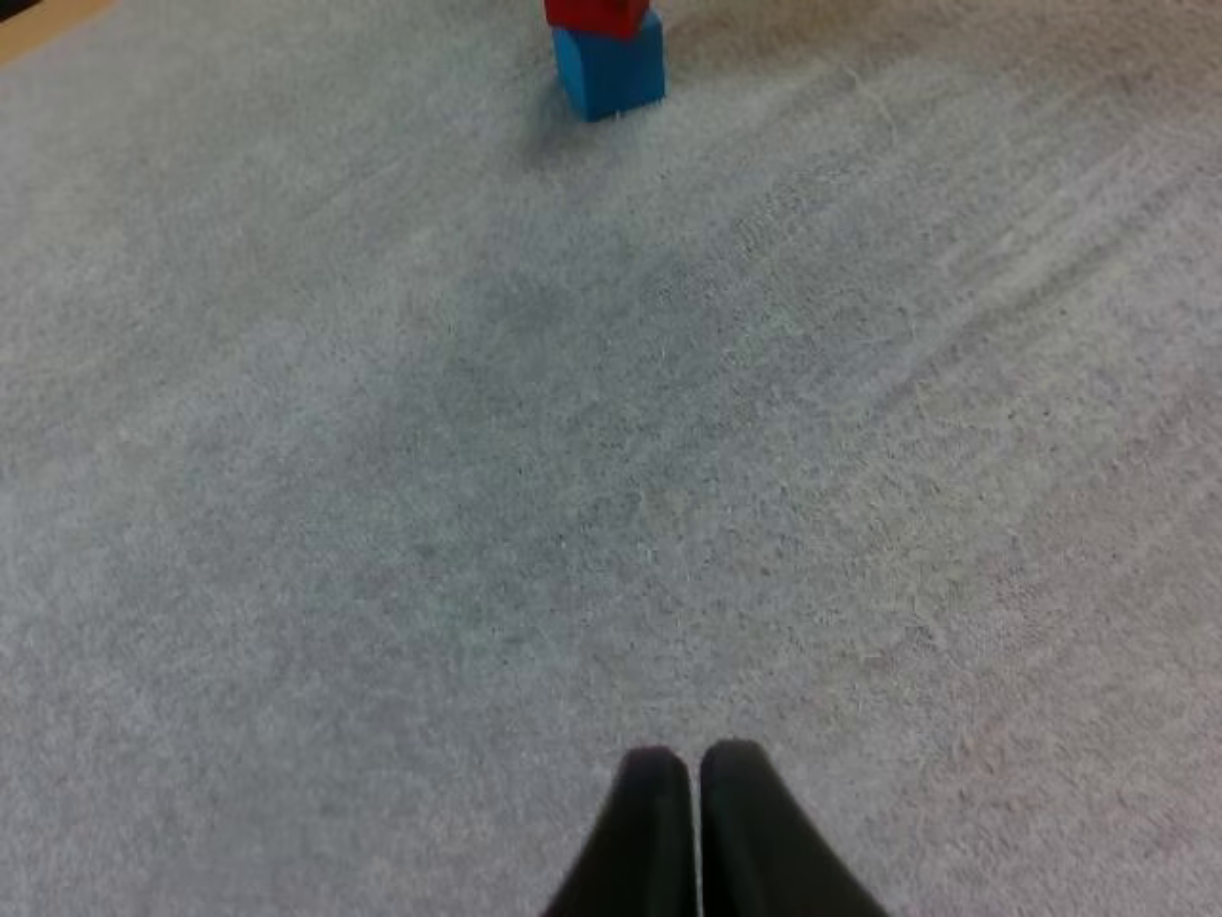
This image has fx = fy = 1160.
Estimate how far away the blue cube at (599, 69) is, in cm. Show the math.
True span: about 4.9 cm
Endpoints: (560, 76), (663, 59)
Apparent span = sqrt((663 - 560)^2 + (76 - 59)^2) = 104 px
Depth = focal length * true span / apparent span = 1160 * 4.9 / 104 = 54.7 cm
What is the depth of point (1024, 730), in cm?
36.9
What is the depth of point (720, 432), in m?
0.436
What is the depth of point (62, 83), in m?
0.568
